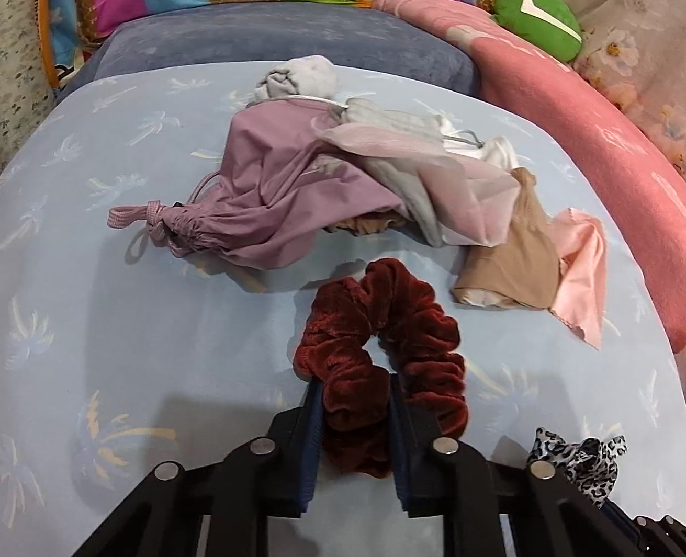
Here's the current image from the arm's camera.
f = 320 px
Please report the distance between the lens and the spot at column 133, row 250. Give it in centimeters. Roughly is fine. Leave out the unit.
14
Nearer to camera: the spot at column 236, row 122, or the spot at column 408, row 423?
spot at column 408, row 423
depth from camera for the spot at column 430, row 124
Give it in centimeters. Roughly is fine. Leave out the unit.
19
